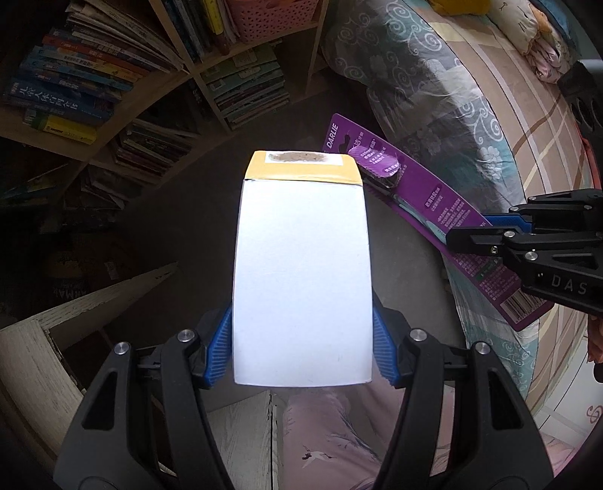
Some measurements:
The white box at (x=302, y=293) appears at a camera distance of 9 centimeters.
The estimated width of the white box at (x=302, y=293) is 6 centimeters.
